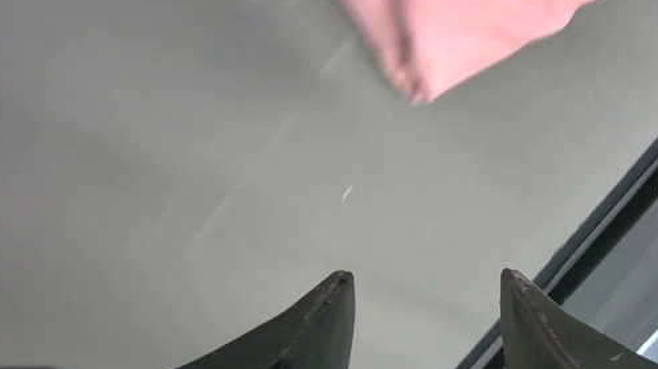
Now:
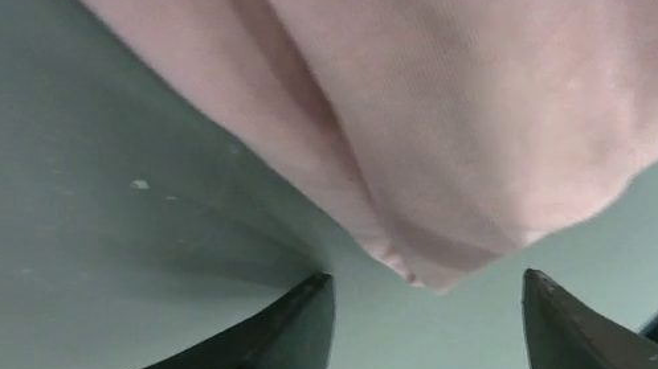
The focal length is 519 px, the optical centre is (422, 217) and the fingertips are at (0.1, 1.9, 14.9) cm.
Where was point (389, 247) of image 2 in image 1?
[400, 58]
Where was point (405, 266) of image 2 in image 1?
[410, 79]
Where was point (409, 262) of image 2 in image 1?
[413, 75]
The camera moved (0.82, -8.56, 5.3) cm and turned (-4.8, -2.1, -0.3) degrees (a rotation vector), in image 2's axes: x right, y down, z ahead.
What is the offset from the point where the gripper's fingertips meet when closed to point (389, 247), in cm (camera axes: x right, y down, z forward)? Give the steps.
Same point in image 1: (400, 58)
Lens distortion: small
With the camera's turn undone = (400, 58) rotated by (4.8, 2.1, 0.3) degrees = (420, 9)
Parallax in y = 9 − 247 = -238 px
Pixels from centre = 9 − 217 = -208 px
Depth = (focal length × move down − pixels from centre × move ahead) / parallax = (519 × (-8.56) − (-208) × 5.3) / (-238) = (-4442.64 − (-1102.4)) / (-238) = -3340.24 / (-238) = 14.0 cm
Right of the camera = (x − centre x) × depth / focal length = (389 − 422) × 14.0 / 519 = -0.9 cm
Down from the camera = (y − centre y) × depth / focal length = (247 − 217) × 14.0 / 519 = 0.8 cm
From the fingertips = (right, down, depth) − fingertips = (-0.9, 0.8, 14.0) − (0.1, 1.9, 14.9) = (-1.0, -1.1, -0.9) cm
Between the fingers? maybe
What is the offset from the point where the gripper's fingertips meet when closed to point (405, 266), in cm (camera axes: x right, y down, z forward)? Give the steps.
Same point in image 1: (410, 79)
Lens distortion: small
With the camera's turn undone = (410, 79) rotated by (4.8, 2.1, 0.3) degrees = (430, 31)
Parallax in y = 31 − 266 = -235 px
Pixels from centre = 31 − 217 = -186 px
Depth = (focal length × move down − pixels from centre × move ahead) / parallax = (519 × (-8.56) − (-186) × 5.3) / (-235) = (-4442.64 − (-985.8)) / (-235) = -3456.84 / (-235) = 14.7 cm
Right of the camera = (x − centre x) × depth / focal length = (405 − 422) × 14.7 / 519 = -0.5 cm
Down from the camera = (y − centre y) × depth / focal length = (266 − 217) × 14.7 / 519 = 1.4 cm
From the fingertips = (right, down, depth) − fingertips = (-0.5, 1.4, 14.7) − (0.1, 1.9, 14.9) = (-0.6, -0.5, -0.2) cm
Between the fingers? yes
